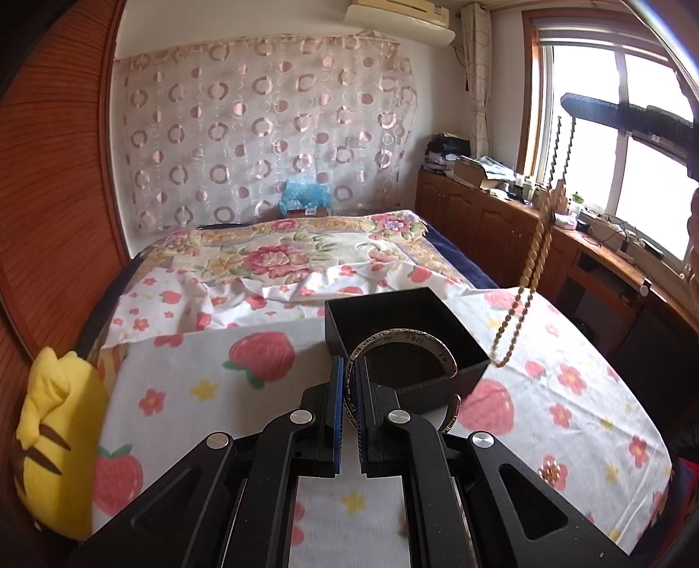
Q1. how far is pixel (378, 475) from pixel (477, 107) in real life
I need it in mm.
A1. Around 2326 mm.

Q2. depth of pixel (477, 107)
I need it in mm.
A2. It's 1523 mm away.

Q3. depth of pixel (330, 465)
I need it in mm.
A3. 61 mm.

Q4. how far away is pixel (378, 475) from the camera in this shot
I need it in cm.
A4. Around 6.2 cm.

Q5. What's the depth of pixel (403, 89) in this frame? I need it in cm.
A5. Maybe 162.3 cm.

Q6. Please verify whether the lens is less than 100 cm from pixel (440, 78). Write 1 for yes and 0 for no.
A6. 0

